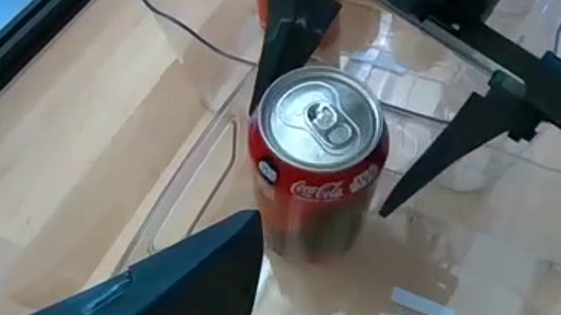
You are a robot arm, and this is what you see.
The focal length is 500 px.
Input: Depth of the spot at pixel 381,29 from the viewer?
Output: Roughly 40.9 cm
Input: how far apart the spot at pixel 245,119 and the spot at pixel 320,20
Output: Roughly 13.7 cm
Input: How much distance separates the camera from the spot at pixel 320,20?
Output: Roughly 25.1 cm
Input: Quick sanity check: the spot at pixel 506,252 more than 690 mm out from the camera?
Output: No
